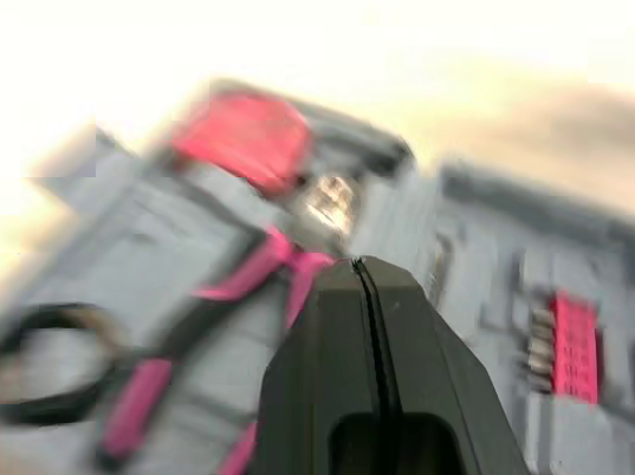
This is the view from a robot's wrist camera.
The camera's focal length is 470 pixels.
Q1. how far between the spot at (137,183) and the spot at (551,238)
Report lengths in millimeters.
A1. 203 millimeters

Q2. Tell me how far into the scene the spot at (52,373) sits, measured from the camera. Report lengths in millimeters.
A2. 154 millimeters

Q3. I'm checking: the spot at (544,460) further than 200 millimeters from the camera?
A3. no

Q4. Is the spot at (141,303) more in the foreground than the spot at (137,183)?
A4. yes

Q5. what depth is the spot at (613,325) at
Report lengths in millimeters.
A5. 200 millimeters

